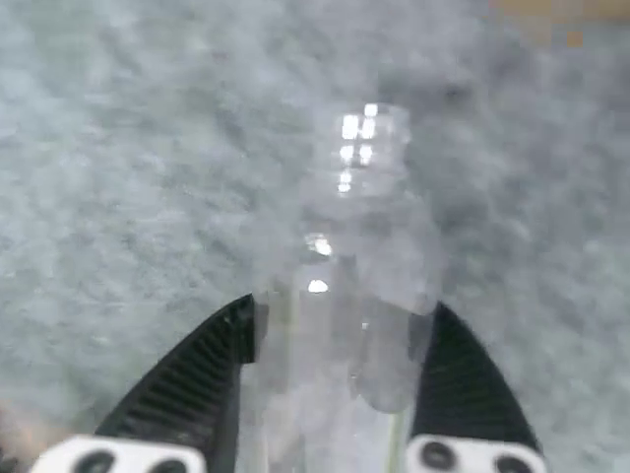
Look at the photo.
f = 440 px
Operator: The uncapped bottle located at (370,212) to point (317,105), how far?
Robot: 0.029 meters
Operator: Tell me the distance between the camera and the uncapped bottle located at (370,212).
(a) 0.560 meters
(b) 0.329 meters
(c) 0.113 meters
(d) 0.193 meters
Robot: c
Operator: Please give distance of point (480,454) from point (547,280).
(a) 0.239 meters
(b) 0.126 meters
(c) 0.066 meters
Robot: c
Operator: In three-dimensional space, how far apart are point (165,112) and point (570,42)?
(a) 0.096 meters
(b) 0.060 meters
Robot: a
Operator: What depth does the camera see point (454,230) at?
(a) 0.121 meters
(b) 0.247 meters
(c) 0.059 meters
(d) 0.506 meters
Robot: a
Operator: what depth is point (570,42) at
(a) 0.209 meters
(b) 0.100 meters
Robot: b
